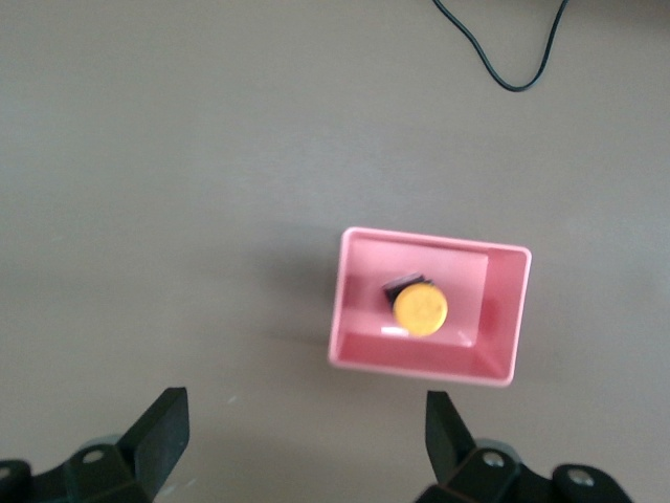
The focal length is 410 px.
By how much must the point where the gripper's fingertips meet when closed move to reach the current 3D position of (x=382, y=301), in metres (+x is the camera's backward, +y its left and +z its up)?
(-0.216, -0.053, 0.015)

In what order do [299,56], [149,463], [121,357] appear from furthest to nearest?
[121,357], [299,56], [149,463]

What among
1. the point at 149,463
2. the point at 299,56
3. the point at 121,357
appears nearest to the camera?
the point at 149,463

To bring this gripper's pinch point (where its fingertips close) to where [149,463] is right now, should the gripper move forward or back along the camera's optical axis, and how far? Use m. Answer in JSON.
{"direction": "back", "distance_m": 0.047}

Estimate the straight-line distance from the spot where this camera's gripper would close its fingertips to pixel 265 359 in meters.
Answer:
0.236

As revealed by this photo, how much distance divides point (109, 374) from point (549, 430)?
1.411ft

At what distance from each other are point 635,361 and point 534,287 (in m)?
0.121

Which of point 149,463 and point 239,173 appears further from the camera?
point 239,173

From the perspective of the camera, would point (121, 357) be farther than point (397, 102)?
Yes

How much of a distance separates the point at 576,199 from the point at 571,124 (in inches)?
2.70

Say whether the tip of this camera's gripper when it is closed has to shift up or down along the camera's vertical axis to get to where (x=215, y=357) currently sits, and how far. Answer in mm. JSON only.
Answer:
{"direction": "down", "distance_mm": 41}

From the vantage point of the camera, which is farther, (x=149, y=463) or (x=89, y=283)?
(x=89, y=283)

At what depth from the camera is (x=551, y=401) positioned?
38.4 cm

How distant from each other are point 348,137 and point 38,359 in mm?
370

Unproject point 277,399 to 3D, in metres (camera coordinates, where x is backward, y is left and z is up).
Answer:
(-0.391, 0.058, -0.142)

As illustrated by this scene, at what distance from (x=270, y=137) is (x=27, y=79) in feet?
0.769

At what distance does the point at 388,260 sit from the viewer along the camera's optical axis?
37.6cm

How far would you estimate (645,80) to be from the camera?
1.181ft

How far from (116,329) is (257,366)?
141 mm

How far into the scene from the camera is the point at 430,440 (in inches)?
5.55

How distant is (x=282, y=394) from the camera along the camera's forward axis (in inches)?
15.38

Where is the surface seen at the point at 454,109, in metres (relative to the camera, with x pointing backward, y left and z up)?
(-0.367, -0.107, 0.130)

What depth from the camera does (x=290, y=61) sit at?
1.207 feet

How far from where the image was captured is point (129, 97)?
1.227 feet

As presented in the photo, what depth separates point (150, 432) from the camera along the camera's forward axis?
117 mm

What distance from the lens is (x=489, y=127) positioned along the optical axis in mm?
367

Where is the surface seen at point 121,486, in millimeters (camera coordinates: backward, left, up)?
(-84, 45, -49)
